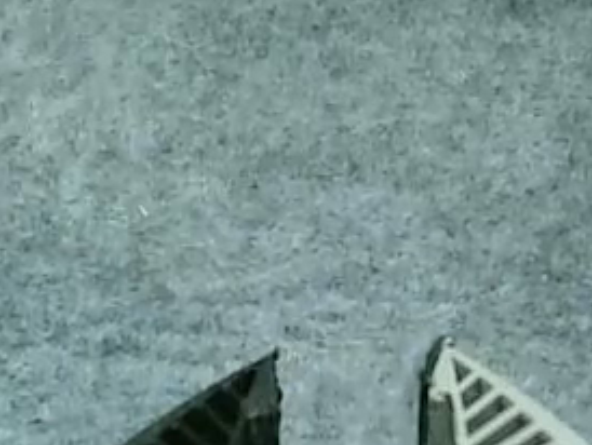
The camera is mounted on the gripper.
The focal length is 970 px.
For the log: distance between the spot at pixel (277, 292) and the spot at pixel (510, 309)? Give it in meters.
As the crow flies, the spot at pixel (277, 292) to the spot at pixel (510, 309) is 0.044 m.
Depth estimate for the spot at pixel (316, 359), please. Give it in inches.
The distance from the camera to the spot at pixel (316, 359) is 7.2 in.
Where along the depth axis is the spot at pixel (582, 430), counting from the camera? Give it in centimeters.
The spot at pixel (582, 430) is at a depth of 17.6 cm.
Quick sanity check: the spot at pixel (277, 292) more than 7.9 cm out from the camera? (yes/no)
Yes
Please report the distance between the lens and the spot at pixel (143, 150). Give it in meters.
The spot at pixel (143, 150) appears at a camera distance of 0.195 m.
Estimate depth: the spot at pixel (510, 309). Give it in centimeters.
The spot at pixel (510, 309) lies at roughly 18.2 cm from the camera.
